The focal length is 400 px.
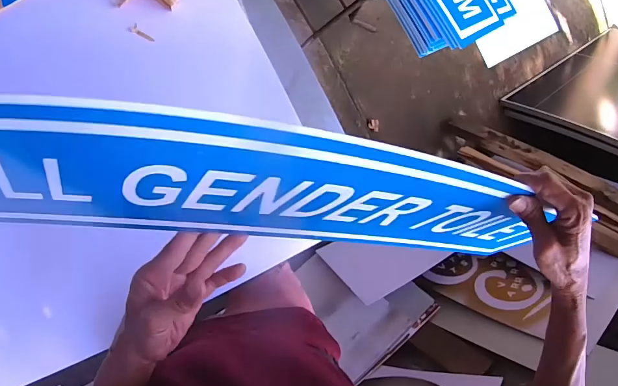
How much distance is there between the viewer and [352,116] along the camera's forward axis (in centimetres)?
155.8

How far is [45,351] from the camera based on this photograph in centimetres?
50.1

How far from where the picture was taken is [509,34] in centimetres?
87.0

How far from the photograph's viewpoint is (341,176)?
27.4 cm

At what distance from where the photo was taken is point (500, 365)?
0.96m

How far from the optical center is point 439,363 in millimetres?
1098

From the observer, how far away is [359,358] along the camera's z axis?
1.21 metres

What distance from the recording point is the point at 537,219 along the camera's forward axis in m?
0.33

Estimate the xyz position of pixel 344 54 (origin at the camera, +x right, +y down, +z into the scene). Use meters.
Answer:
(0.157, -0.555, 1.541)

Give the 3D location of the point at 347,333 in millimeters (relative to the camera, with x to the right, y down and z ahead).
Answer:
(138, 453, 1253)

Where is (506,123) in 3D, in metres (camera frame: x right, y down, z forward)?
(1.019, -0.358, 1.837)

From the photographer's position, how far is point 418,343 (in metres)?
1.19
